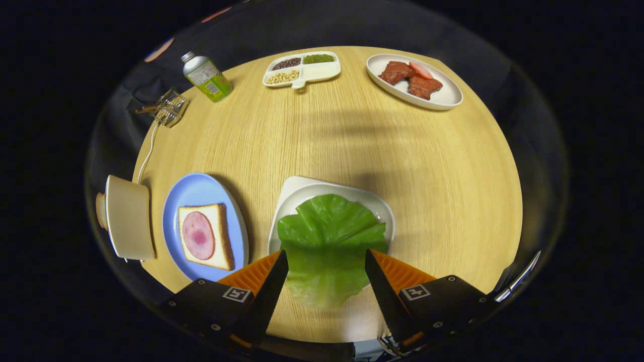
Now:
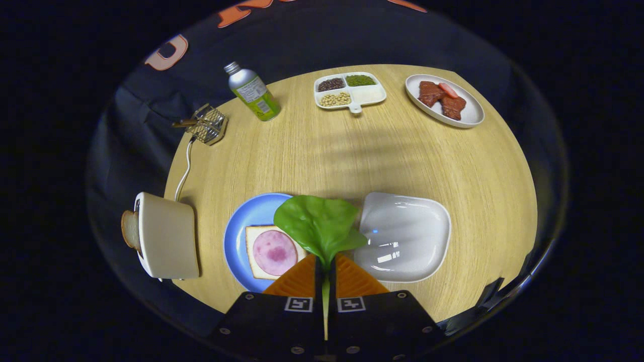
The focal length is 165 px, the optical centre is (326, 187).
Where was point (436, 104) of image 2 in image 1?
[402, 83]
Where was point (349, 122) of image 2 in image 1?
[290, 100]
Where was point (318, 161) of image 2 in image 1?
[248, 140]
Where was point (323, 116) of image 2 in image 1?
[266, 95]
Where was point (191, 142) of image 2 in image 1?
[158, 124]
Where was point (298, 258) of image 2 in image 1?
[214, 243]
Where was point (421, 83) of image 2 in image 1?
[390, 63]
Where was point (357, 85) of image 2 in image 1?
[312, 63]
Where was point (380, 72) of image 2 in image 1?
[347, 52]
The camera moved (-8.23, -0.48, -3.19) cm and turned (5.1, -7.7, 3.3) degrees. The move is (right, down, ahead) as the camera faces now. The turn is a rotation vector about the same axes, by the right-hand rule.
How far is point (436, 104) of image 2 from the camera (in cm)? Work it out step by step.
In image 1: (402, 83)
Lens distortion: too large to triangulate
Depth by eye ≈ 26.0 cm
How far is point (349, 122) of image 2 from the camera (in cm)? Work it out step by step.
In image 1: (290, 100)
Lens distortion: too large to triangulate
Depth by eye ≈ 29.9 cm
